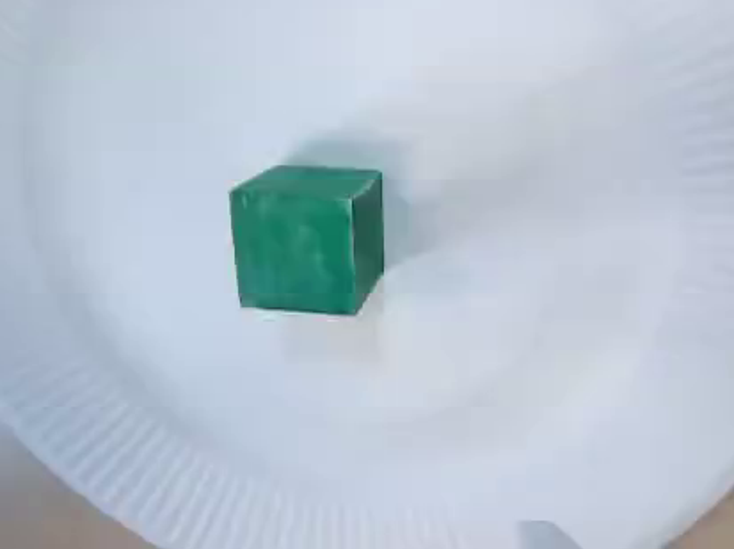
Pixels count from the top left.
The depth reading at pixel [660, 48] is 11 centimetres.
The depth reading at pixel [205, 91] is 12 centimetres.
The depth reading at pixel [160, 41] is 12 centimetres.
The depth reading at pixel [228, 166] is 13 centimetres.
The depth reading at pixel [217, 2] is 12 centimetres.
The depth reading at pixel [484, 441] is 15 centimetres.
